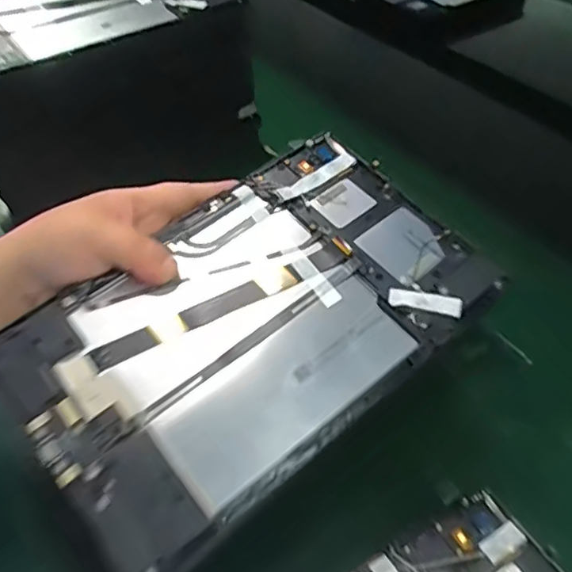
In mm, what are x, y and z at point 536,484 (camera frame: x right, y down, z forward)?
(159, 126, 397)

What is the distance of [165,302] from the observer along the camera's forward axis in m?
0.317

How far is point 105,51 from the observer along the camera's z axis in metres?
0.454

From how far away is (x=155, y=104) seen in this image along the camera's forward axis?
1.761ft

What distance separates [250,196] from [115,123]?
9.50 inches

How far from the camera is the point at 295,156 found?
37.5 cm

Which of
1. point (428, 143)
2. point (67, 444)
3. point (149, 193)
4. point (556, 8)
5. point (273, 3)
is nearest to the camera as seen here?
point (67, 444)

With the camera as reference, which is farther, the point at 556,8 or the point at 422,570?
the point at 556,8

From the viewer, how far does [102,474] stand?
264mm

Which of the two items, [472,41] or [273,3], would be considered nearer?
[472,41]

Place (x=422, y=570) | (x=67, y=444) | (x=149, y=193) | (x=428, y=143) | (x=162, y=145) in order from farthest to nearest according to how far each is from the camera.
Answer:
1. (x=428, y=143)
2. (x=162, y=145)
3. (x=149, y=193)
4. (x=422, y=570)
5. (x=67, y=444)

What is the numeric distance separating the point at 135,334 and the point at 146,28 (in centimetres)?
28.5

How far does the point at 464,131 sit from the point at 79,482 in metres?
1.223

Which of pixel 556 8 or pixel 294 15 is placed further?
pixel 294 15

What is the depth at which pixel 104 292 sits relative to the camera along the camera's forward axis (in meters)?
0.318

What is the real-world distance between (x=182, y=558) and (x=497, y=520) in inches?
6.49

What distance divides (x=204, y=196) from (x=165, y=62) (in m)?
0.205

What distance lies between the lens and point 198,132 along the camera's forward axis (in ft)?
1.956

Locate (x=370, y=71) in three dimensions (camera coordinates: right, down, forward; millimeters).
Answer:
(185, -472, 1325)

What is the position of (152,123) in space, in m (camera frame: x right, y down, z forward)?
(-0.125, -0.152, 0.556)

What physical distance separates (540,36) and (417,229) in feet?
2.827

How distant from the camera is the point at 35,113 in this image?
0.475 meters

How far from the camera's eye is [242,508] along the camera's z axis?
26.2 centimetres
